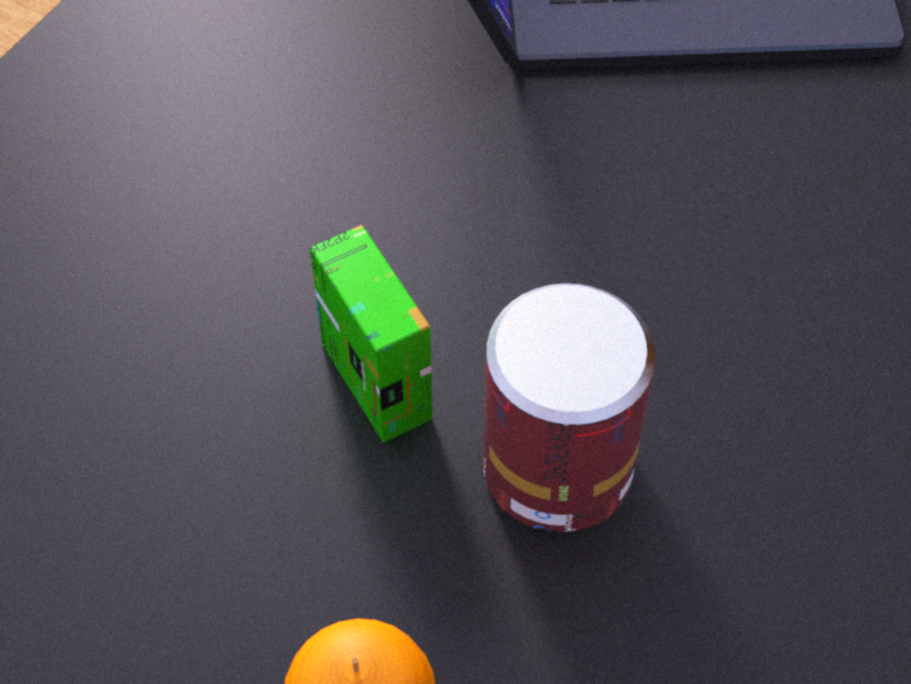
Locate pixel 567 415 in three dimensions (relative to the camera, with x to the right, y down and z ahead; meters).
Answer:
(0.047, 0.031, 0.666)

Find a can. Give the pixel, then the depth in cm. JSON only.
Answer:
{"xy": [565, 406], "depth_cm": 66.7}

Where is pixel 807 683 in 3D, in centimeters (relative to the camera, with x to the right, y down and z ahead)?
(16.0, 15.6, 71.4)

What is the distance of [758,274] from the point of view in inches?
33.13

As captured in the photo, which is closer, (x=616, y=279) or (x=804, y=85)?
(x=616, y=279)

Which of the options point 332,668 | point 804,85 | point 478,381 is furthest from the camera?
point 804,85

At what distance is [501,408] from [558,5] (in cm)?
34.3

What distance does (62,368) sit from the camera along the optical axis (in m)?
0.808

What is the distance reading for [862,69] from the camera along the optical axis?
3.032ft

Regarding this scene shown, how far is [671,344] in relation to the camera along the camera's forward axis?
81.6cm

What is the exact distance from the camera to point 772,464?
77.7 centimetres

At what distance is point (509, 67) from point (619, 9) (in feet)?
0.251

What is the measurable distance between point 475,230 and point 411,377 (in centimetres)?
13.9

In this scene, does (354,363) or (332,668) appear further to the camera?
(354,363)

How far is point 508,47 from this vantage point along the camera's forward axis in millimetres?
906

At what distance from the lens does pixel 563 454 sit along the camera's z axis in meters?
0.688

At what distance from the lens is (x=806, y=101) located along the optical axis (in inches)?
35.84

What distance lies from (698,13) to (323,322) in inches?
12.44
